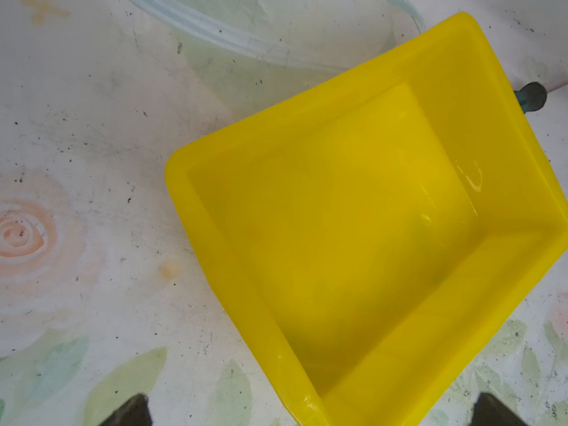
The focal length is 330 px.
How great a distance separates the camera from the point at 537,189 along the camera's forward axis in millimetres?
233

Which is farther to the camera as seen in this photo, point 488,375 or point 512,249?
point 488,375

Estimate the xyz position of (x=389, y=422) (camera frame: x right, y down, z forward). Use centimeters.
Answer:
(5.7, 10.5, 16.6)

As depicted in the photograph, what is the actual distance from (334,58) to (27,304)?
10.43 inches

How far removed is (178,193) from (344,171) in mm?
143

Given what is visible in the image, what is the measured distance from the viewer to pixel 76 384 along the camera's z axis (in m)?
0.193

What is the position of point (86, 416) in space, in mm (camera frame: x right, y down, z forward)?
(-109, 107, 191)

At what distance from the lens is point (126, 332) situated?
8.01 inches

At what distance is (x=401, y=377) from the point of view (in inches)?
7.51

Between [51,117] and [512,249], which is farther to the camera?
[512,249]

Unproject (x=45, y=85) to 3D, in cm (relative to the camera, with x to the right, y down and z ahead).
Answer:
(-14.2, -7.1, 21.7)

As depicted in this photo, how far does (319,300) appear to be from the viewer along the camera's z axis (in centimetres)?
23.6

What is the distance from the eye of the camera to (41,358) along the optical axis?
191mm

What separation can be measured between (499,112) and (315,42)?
15.3 centimetres

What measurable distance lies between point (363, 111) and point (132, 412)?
0.248 metres

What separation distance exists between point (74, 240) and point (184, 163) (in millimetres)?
99

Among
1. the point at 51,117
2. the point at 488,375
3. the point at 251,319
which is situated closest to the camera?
the point at 251,319

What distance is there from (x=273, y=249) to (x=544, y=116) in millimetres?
350

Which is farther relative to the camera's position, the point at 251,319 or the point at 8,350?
the point at 8,350

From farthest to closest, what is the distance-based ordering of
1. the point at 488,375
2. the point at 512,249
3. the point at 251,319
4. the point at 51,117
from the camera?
the point at 488,375, the point at 512,249, the point at 51,117, the point at 251,319

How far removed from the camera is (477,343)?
184 millimetres

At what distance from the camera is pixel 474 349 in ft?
0.601

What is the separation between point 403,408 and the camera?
16.8 centimetres
